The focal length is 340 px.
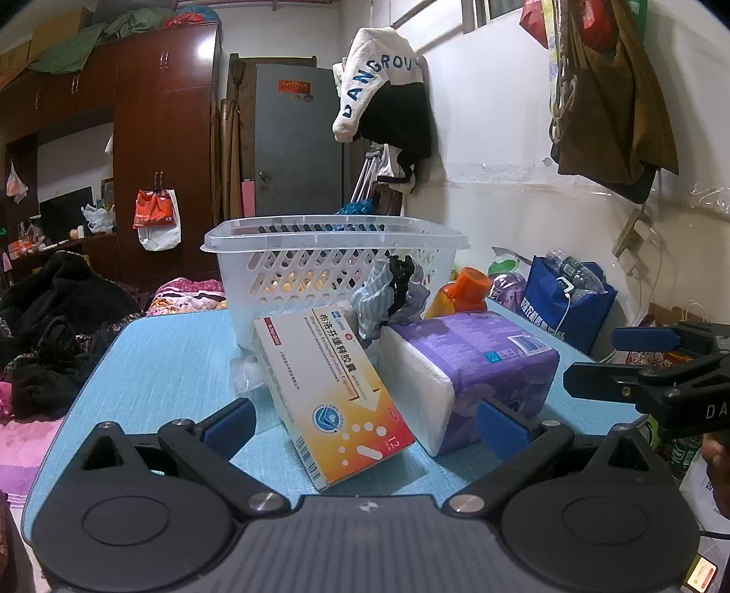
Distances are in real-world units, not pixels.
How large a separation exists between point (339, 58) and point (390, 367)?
3180mm

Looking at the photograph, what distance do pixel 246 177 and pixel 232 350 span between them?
8.565 feet

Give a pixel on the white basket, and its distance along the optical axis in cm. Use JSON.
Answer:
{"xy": [336, 256], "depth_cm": 32.9}

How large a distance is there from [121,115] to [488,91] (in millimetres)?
2365

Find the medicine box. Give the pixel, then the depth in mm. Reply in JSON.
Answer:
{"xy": [333, 392], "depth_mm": 225}

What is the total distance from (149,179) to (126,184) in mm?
187

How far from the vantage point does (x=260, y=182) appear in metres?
2.49

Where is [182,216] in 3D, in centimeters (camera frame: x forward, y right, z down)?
(209.8, -130.2, -76.9)

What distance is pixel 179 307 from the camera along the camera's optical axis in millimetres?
1111

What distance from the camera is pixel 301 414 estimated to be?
0.21m

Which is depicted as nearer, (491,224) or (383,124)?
(491,224)

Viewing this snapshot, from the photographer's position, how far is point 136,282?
211.1 cm

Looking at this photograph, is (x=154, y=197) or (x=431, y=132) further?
(x=154, y=197)

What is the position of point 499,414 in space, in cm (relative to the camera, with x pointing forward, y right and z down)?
(11.8, 5.1, 3.4)

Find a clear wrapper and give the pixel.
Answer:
(244, 377)

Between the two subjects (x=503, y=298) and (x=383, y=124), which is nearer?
(x=503, y=298)

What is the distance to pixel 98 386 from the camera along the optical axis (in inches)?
10.64

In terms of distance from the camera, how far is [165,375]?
303 millimetres

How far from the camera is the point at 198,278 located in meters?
2.30

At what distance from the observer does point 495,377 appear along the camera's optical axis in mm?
218
